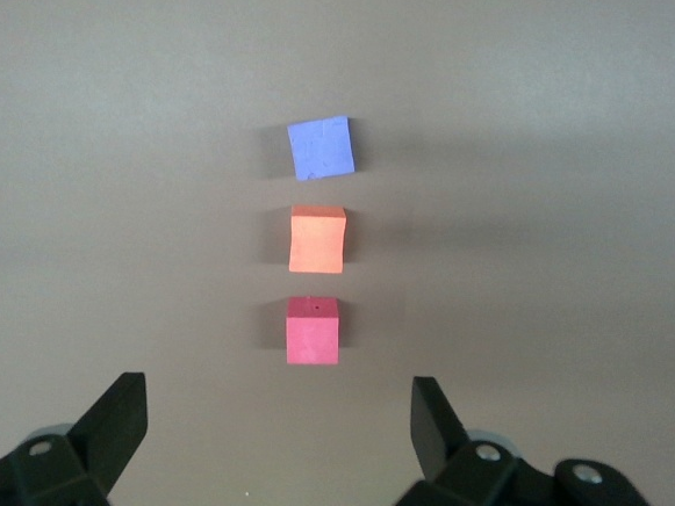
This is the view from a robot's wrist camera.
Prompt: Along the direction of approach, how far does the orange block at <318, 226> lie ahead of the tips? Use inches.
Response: Roughly 13.0 in

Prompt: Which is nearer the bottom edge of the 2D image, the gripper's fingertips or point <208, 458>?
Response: Point <208, 458>

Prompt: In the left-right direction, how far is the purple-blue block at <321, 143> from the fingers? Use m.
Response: 0.023 m to the right

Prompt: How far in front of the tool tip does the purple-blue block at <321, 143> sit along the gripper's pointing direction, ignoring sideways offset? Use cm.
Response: Roughly 31.4 cm

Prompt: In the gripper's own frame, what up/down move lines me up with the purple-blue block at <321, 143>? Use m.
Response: 0.127 m up

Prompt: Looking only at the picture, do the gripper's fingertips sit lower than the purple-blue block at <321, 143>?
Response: Yes

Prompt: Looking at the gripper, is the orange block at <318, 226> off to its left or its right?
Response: Right

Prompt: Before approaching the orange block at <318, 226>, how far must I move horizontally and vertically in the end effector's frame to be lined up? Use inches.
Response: 0.8 in to the right / 1.6 in up

